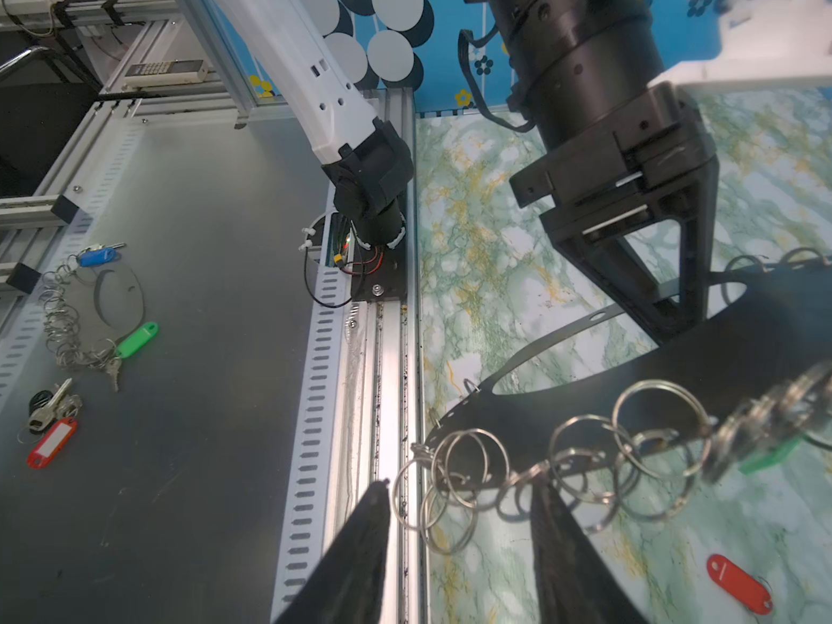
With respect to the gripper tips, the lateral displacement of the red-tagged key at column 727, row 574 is 9.2 in right.
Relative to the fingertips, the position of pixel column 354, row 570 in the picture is lower.
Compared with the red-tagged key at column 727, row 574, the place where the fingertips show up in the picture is higher.
